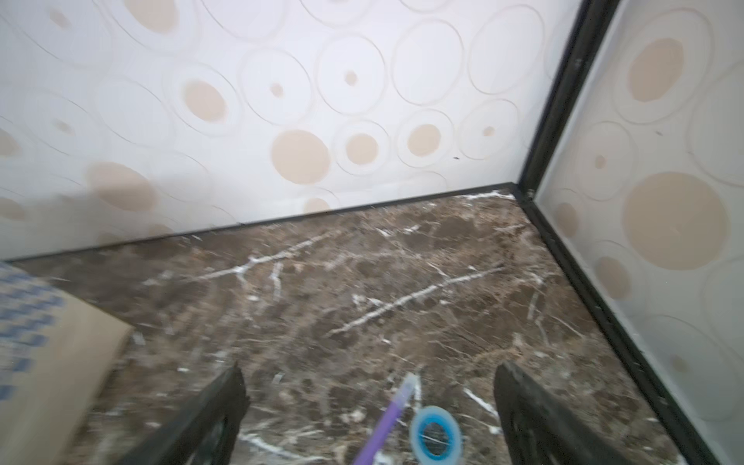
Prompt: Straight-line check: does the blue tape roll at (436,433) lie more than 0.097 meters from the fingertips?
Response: Yes

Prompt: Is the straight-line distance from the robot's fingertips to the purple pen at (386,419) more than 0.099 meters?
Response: Yes

